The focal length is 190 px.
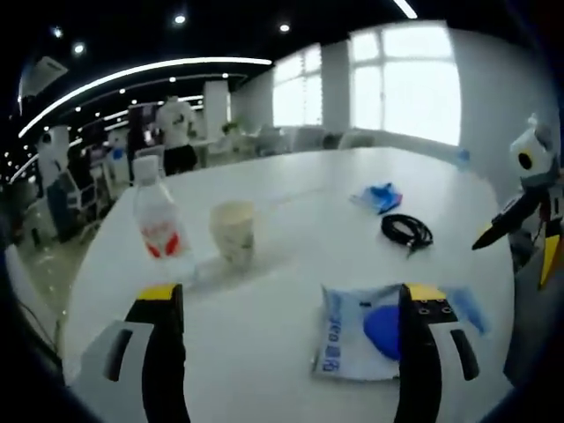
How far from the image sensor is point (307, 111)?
10.896 feet

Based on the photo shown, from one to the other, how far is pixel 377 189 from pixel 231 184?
1.493 feet

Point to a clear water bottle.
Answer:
(159, 220)

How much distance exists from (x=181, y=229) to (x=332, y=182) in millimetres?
506

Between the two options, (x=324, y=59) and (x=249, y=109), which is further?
(x=249, y=109)

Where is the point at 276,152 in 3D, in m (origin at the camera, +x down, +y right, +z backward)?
(-0.806, -0.187, -2.707)

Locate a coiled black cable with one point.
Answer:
(405, 230)

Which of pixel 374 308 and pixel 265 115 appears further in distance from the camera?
pixel 265 115

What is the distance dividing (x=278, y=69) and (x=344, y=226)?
4.697 m

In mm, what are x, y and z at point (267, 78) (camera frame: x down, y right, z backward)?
(-3357, -561, -4056)

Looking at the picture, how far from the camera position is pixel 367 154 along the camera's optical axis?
3.922ft

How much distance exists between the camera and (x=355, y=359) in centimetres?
11.9

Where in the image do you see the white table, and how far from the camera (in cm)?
[299,181], 61.9 cm

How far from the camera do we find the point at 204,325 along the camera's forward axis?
0.162 m

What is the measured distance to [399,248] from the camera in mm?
275

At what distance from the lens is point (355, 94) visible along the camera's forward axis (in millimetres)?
2366

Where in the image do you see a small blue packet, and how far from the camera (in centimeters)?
(378, 196), 43.1 centimeters

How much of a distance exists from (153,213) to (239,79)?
656.9 centimetres

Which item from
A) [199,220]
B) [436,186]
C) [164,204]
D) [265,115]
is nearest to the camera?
[164,204]

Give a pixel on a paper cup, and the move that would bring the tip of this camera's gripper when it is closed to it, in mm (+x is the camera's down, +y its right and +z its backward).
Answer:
(235,232), offset (-20, -62, -96)

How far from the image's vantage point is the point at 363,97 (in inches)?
89.39

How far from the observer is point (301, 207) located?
0.434 meters
